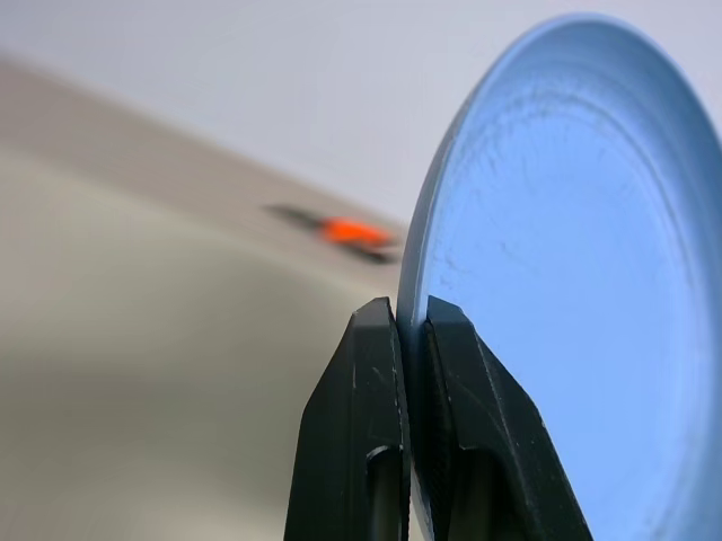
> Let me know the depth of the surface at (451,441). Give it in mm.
62 millimetres.
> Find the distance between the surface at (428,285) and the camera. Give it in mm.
83 millimetres.
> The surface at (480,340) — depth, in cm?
7.6 centimetres.
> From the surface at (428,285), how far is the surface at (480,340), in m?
0.014 metres.
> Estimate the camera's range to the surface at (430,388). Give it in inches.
2.9 inches.
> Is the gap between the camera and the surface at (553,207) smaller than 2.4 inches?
No.
